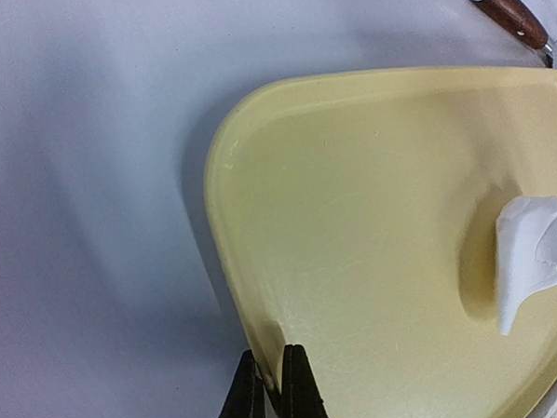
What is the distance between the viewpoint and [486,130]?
0.464 feet

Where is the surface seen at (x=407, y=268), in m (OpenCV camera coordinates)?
(0.052, 0.024, 0.118)

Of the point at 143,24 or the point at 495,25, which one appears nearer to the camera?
the point at 143,24

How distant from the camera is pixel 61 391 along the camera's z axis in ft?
0.272

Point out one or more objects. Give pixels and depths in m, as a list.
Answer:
- tray [358, 216]: 0.113 m
- dough [531, 253]: 0.142 m

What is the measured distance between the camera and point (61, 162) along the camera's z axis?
0.089m

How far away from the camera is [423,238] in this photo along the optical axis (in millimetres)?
122

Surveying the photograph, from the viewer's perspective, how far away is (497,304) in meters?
0.136

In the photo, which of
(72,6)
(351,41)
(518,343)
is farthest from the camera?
(518,343)

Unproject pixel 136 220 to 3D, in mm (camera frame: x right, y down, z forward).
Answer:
(-46, 4, 96)

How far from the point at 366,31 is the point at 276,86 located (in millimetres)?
63

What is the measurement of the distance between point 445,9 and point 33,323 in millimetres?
255

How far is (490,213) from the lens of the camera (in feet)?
0.449

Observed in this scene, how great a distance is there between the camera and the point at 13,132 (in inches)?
3.26

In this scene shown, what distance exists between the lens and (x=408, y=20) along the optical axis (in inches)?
5.35

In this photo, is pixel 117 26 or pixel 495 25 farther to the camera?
pixel 495 25

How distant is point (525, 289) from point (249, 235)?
156 mm

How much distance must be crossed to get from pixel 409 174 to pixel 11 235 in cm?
15.2
